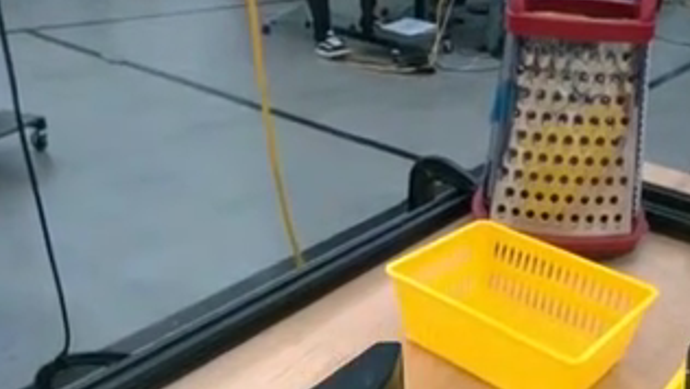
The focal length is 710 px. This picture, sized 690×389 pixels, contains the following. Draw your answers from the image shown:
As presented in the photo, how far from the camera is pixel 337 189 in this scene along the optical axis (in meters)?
2.807

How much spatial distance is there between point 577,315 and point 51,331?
1766 millimetres

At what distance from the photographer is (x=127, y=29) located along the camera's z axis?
4.974 meters

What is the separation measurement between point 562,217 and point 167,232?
2055mm

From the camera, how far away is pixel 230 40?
4.820 m

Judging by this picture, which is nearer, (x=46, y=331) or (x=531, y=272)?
(x=531, y=272)

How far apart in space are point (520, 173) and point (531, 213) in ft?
0.118

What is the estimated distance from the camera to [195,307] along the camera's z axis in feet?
6.721

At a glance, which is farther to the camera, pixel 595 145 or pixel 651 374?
pixel 595 145

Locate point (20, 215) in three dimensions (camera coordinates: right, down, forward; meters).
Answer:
(-1.067, 0.078, 2.609)

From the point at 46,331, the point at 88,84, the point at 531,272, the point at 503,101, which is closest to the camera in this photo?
the point at 531,272

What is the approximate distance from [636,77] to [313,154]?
2.646 m

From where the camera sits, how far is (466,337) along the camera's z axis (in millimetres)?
437

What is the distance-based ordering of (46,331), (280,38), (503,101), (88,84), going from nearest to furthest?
(503,101)
(46,331)
(88,84)
(280,38)

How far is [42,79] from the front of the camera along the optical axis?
401.0 cm

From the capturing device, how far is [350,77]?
4.220 meters

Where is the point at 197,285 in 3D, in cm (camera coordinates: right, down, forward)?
(-41.8, 26.9, 217.1)

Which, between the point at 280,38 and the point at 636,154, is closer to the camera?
the point at 636,154

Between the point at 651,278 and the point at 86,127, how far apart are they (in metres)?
3.152

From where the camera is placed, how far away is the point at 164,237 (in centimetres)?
244.9

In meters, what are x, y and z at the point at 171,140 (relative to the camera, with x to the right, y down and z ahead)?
(-0.723, -0.223, 3.253)

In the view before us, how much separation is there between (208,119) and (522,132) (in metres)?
3.080

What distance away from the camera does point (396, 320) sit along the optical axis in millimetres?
511
